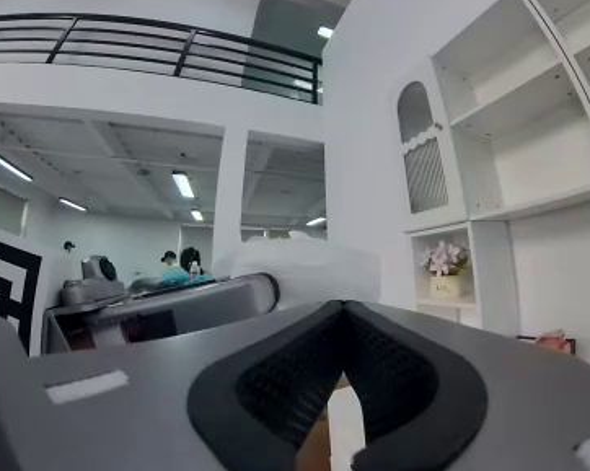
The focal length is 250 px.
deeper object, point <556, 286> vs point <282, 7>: point <282, 7>
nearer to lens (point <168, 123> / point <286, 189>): point <168, 123>
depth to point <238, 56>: 2.48m
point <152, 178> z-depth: 3.95m
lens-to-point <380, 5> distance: 1.32m
